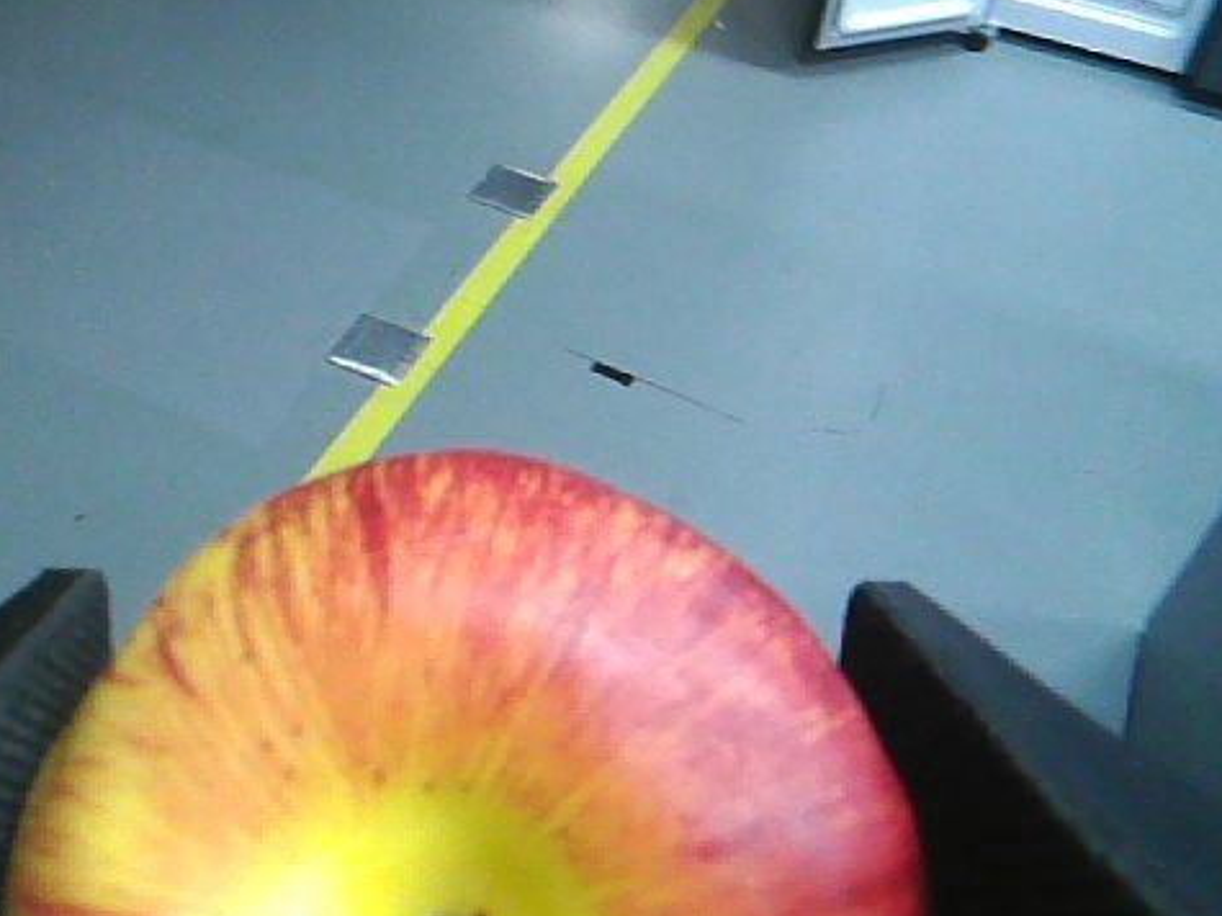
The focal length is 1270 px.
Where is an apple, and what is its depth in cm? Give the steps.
Pixel: (461, 732)
Endpoints: (68, 729), (870, 729)
Size in pixels = 870 - 68 = 802 px
Actual size ≈ 6.1 cm
Depth = focal length * actual size / size in pixels = 1270 * 6.1 / 802 = 9.7 cm
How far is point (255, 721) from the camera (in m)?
0.093
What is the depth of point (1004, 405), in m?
1.773
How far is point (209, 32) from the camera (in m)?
2.432
